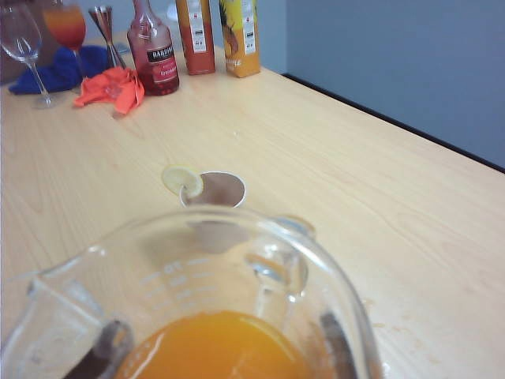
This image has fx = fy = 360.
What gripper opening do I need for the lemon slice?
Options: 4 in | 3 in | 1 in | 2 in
2 in

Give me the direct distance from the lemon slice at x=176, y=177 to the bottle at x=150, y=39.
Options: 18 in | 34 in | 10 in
18 in

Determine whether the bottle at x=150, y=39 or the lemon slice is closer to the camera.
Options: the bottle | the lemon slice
the lemon slice

